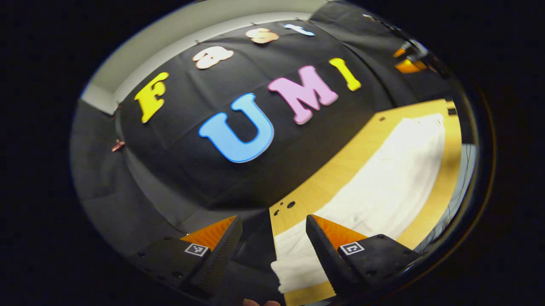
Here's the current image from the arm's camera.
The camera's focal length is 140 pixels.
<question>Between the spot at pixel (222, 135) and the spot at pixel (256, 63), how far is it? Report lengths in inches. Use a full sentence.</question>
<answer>A string stretched from the spot at pixel (256, 63) to the spot at pixel (222, 135) would measure 18.7 in.</answer>
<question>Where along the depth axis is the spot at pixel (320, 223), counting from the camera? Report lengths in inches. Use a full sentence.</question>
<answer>Along the camera's viewing axis, the spot at pixel (320, 223) is 4.3 in out.</answer>
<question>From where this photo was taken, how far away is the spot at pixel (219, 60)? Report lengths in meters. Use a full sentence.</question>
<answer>From the lens, the spot at pixel (219, 60) is about 0.505 m away.</answer>
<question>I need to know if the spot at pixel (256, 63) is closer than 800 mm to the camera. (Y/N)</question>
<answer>Y</answer>
